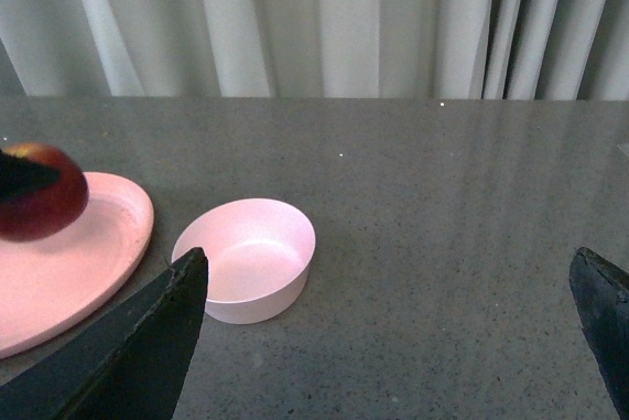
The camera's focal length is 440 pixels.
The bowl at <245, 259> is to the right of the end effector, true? No
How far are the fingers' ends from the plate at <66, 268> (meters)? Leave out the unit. 0.423
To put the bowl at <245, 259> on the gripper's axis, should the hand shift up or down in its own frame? down
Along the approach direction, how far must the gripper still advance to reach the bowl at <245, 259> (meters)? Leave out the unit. 0.238
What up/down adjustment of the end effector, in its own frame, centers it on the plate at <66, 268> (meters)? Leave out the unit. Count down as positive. 0.222
